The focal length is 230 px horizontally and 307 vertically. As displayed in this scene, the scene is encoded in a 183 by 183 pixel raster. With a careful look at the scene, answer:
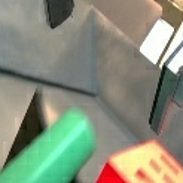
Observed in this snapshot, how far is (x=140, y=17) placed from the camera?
130.3 centimetres

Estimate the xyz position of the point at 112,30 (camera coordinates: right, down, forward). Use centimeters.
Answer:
(6.0, -13.0, 66.9)

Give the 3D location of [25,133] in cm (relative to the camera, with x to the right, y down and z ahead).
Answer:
(-5.7, 2.7, 20.2)

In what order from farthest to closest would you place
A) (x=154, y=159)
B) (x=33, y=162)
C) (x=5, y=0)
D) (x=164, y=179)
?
(x=5, y=0) > (x=154, y=159) > (x=164, y=179) > (x=33, y=162)

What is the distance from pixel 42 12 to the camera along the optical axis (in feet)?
1.617

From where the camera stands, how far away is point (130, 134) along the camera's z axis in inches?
22.76

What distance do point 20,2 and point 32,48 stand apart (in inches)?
2.62

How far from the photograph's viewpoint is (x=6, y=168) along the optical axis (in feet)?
0.462

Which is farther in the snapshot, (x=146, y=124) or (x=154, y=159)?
(x=146, y=124)

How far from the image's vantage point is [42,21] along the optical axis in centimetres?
48.8

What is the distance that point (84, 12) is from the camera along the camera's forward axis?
65.4 centimetres

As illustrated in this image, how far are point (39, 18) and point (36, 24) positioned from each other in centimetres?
1.6

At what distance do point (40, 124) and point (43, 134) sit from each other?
37mm

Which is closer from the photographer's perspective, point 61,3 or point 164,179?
point 61,3

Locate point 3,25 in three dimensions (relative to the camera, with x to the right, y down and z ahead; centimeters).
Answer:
(-14.7, -8.2, 39.4)

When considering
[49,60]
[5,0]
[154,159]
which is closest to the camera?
[154,159]

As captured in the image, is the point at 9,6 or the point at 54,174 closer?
the point at 54,174

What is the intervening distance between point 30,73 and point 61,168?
0.307m

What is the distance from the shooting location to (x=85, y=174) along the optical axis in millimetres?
312

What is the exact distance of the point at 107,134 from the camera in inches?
18.93

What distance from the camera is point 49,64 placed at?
48.5 cm

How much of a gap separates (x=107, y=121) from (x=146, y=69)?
15.5 centimetres

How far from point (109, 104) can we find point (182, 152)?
206 mm
